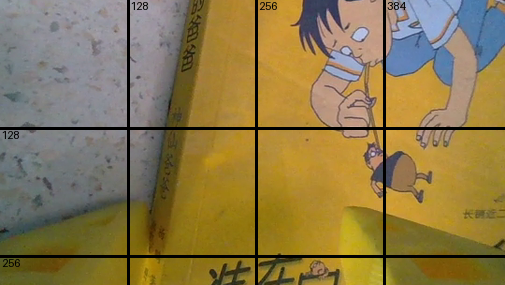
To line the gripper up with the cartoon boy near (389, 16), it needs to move 4.6 cm to the right.
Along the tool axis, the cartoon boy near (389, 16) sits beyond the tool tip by 4.8 cm.
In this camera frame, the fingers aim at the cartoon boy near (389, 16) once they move up.
